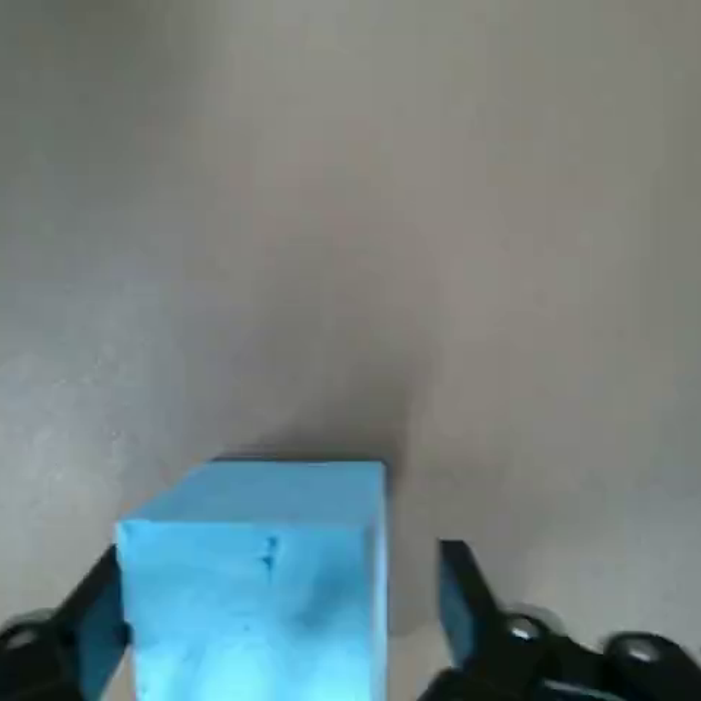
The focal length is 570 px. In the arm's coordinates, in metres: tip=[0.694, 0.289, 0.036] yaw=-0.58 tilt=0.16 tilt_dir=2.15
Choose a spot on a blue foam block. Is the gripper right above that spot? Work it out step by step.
Blue foam block: at (257, 584)
Spot straight below the gripper: (293, 551)
Error right in the image ≈ -0.002 m
Error up in the image ≈ 0.005 m (measured parallel to the ground, though from here the point appears below the landing spot)
Image right, in the arm's axes = (cos(yaw), sin(yaw)) = (cos(-0.58), sin(-0.58)) = (0.836, -0.548)
Image up, in the arm's axes = (-sin(yaw), cos(yaw)) = (0.548, 0.836)
Move = error right * image right + error up * image up = -0.002 * (0.836, -0.548) + 0.005 * (0.548, 0.836) = (0.001, 0.005) m
Target = tip + move = (0.694, 0.289) + (0.001, 0.005) = (0.695, 0.294) m
Length of the move = sqrt(0.001^2 + 0.005^2) = 0.005 m
Lined up (within 0.02 m)? 0.005 < 0.02, so yes
